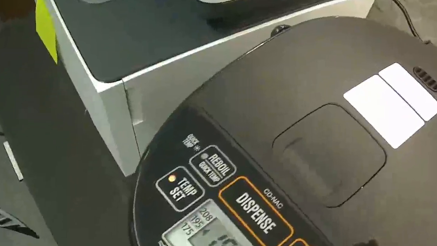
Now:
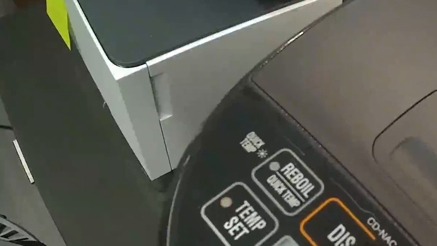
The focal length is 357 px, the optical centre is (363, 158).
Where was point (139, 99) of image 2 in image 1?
[117, 109]
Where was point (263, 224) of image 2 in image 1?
[195, 191]
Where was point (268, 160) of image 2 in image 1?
[201, 152]
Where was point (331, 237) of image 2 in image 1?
[238, 200]
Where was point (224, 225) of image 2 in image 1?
[170, 192]
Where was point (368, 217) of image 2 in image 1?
[264, 188]
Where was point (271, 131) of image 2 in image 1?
[204, 133]
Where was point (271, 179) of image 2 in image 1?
[201, 164]
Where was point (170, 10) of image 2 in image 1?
[142, 36]
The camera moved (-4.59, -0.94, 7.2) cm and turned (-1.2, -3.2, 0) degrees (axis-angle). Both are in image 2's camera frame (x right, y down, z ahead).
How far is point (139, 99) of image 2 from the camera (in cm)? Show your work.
Same point in image 1: (117, 109)
Lens distortion: too large to triangulate
Estimated depth ≈ 26.9 cm
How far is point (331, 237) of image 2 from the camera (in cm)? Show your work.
Same point in image 1: (238, 200)
Lens distortion: small
Corrected for the turn = (238, 200) rotated by (1.2, 3.2, 0) degrees = (260, 192)
Shift in x = 260 − 331 = -71 px
Pixels from centre = 260 − 363 = -103 px
Depth = (focal length × move right − pixels from centre × move ahead) ÷ shift = (357 × (-4.59) − (-103) × 7.2) ÷ (-71) = (-1638.63 − (-741.6)) ÷ (-71) = -897.03 ÷ (-71) = 12.6 cm
